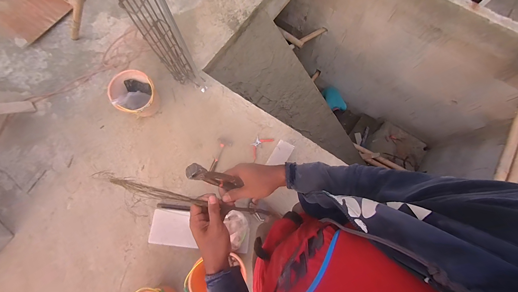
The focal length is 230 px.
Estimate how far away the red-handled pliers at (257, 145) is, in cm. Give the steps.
Edge pixels: (273, 139), (253, 161)
True size across the view ~ 21.8 cm
Apparent size = sqrt((273 - 253)**2 + (161 - 139)**2) = 30 px
Distance from the camera = focal length * true size / apparent size = 230 * 21.8 / 30 = 167.1 cm
